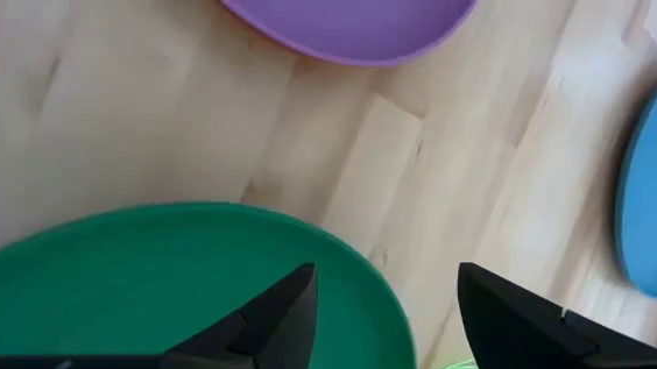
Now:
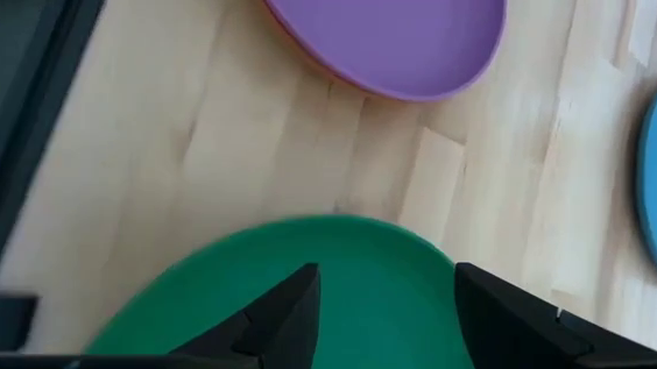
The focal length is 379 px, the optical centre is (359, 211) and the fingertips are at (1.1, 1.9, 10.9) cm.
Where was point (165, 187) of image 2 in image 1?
[13, 141]
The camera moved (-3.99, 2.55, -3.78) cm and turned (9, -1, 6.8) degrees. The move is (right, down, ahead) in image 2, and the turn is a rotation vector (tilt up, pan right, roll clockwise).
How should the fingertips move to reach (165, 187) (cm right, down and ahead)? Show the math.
Match in image 1: (13, 141)
Lens distortion: small
Without the rotation = (13, 141) rotated by (-9, 1, -6.8) degrees = (25, 242)
Shift in x = 25 - 165 = -140 px
Pixels from centre = 25 - 359 = -334 px
Depth = (focal length * move right - pixels from centre * move ahead) / shift = (379 * (-3.99) - (-334) * (-3.78)) / (-140) = (-1512.21 - 1262.52) / (-140) = -2774.73 / (-140) = 19.8 cm
Right of the camera = (x - centre x) * depth / focal length = (165 - 359) * 19.8 / 379 = -10.1 cm
Down from the camera = (y - centre y) * depth / focal length = (187 - 211) * 19.8 / 379 = -1.3 cm
Offset = (right, down, depth) - fingertips = (-10.1, -1.3, 19.8) - (1.1, 1.9, 10.9) = (-11.2, -3.2, 8.9) cm
Would the fingertips close on that exact spot? no
